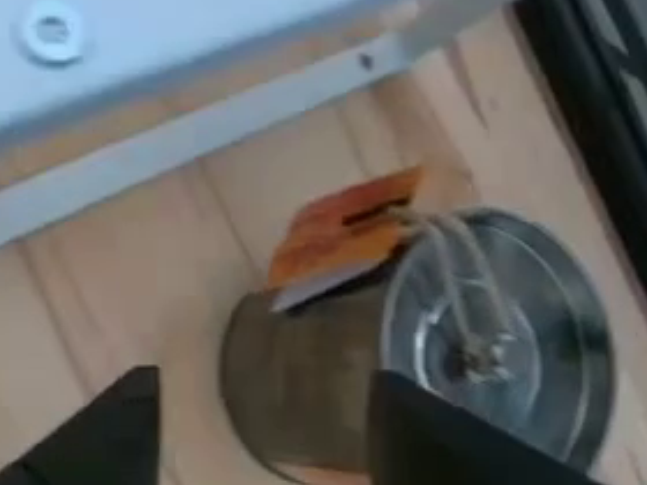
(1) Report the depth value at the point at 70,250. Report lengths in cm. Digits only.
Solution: 22.7
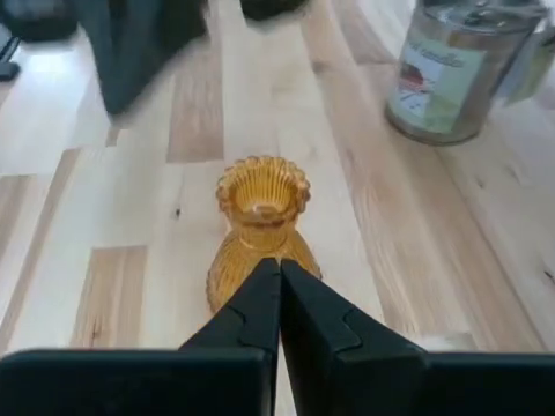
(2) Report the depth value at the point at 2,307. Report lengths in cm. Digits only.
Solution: 20.6
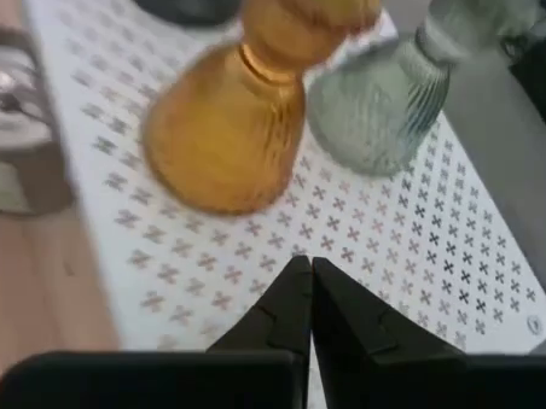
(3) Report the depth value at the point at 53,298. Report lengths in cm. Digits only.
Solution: 24.5
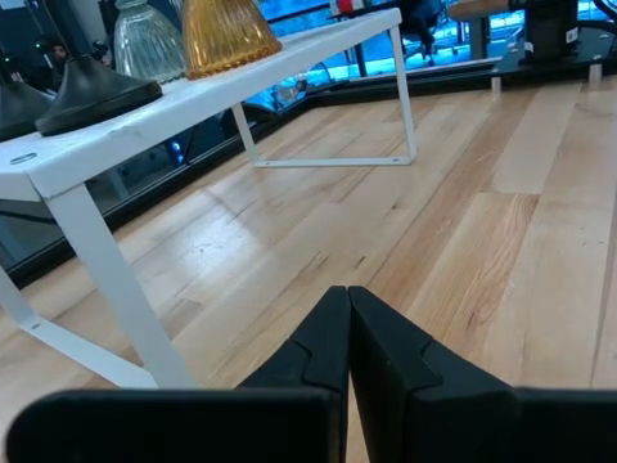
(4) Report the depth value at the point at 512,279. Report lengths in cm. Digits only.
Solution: 24.4
